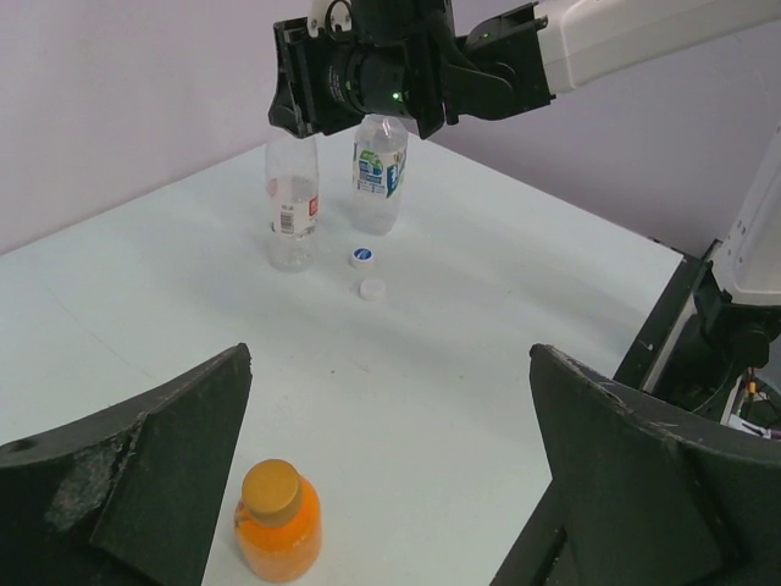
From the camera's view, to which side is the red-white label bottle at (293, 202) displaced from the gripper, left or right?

left

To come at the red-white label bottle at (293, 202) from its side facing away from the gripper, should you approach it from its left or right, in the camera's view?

left

